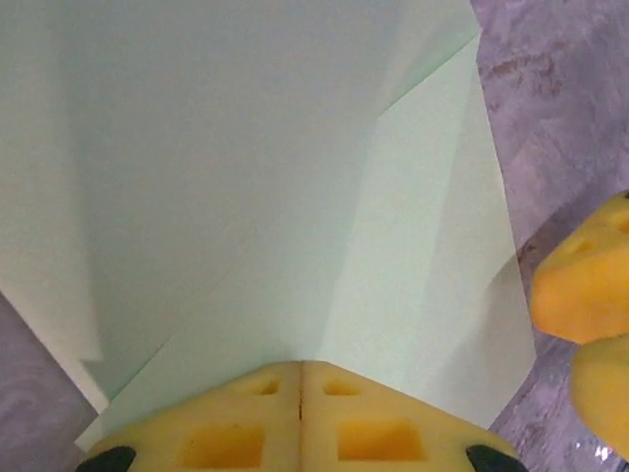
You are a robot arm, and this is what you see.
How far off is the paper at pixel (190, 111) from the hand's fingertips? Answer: 2.1 in
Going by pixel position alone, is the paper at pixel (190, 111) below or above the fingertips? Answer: above
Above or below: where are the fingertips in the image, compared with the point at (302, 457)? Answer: above
